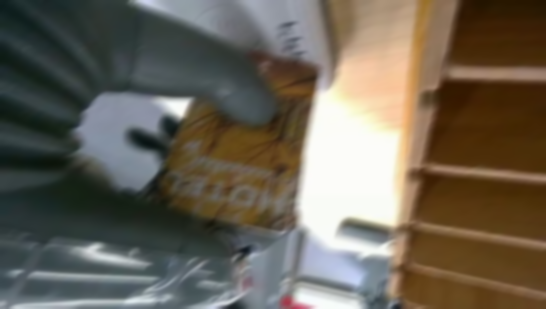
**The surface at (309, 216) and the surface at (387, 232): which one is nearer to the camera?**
The surface at (387, 232).

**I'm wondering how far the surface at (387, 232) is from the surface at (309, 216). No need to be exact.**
About 119mm.

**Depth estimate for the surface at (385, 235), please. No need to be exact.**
About 390mm.

